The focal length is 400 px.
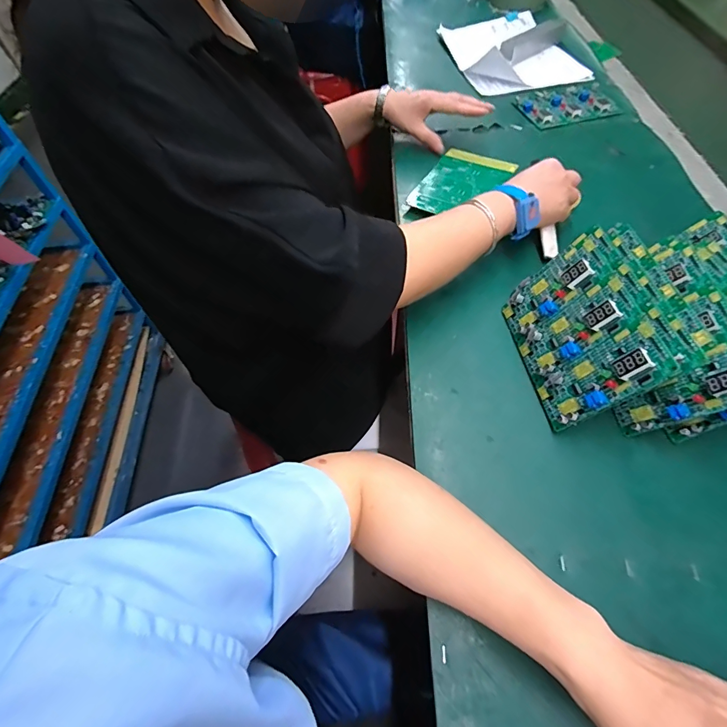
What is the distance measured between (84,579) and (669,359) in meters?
0.367

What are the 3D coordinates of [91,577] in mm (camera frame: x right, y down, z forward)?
(-101, 80, 150)

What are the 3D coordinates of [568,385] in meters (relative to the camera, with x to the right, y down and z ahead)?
(0.180, 0.019, 0.357)

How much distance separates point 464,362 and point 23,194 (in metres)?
0.960

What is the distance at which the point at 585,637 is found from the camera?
243mm

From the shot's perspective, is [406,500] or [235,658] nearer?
[235,658]

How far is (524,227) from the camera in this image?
1.452 ft

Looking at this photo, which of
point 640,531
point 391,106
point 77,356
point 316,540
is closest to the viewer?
point 316,540

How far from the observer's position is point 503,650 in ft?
0.905

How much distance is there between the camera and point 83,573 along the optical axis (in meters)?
0.150

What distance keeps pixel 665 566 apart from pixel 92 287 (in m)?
1.220

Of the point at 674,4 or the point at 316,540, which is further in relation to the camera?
the point at 674,4

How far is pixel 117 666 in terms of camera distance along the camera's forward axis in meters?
0.135

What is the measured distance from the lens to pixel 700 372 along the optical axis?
12.71 inches

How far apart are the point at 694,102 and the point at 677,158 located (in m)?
0.599

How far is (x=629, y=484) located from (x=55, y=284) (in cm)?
113.1

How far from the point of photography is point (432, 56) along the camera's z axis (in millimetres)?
808

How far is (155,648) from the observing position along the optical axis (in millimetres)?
144

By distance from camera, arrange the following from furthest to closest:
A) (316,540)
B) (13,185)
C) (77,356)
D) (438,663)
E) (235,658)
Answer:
(77,356)
(13,185)
(438,663)
(316,540)
(235,658)

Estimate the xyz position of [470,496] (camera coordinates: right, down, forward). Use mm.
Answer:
(89, 111, 337)

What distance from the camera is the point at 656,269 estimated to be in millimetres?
357

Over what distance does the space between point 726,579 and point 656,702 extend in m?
0.136

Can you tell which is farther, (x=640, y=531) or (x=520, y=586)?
(x=640, y=531)
